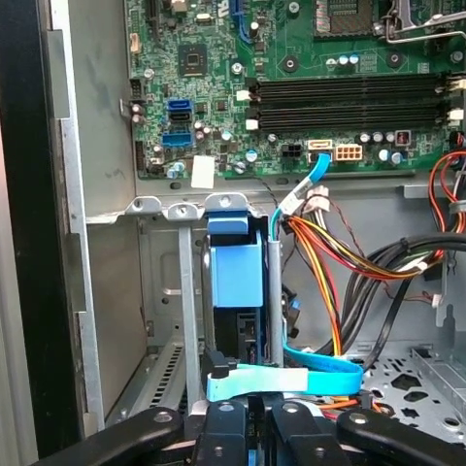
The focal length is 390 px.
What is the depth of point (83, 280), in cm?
15.8
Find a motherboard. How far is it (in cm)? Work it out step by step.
Pixel: (258, 86)
Edges: (131, 89), (464, 89)
Apparent span = 464 - 131 = 333 px
Physical span ~ 23.9 cm
Distance = focal length * physical span / apparent span = 390 * 23.9 / 333 = 28.0 cm
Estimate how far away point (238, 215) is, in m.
0.158
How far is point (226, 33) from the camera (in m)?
0.284
